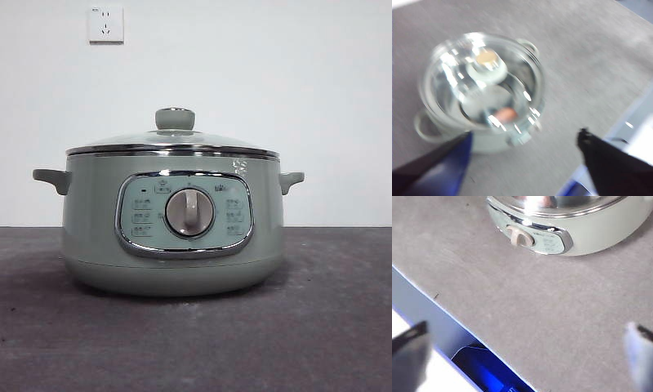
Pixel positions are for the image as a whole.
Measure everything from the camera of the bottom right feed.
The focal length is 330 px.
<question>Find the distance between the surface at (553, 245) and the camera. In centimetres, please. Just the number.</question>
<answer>39.8</answer>
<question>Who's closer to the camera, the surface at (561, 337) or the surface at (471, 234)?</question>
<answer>surface at (561, 337)</answer>
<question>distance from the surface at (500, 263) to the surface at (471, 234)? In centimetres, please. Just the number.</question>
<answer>7.2</answer>
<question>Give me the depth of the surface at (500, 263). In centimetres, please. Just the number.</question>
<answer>49.4</answer>
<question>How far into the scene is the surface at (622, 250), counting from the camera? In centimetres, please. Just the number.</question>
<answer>45.9</answer>
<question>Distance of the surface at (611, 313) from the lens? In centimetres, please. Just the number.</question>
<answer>44.0</answer>
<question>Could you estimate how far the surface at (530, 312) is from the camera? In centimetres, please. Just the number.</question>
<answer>46.5</answer>
